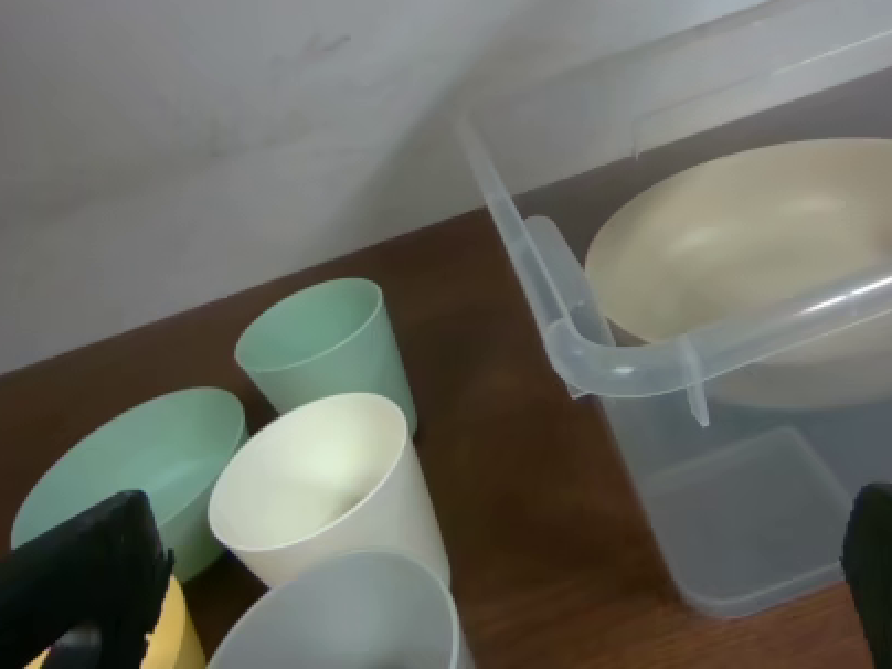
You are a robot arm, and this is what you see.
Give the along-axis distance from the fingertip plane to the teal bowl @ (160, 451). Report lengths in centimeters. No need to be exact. around 26 cm
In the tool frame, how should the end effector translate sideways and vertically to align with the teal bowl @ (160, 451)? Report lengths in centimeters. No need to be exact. left: 20 cm, down: 20 cm
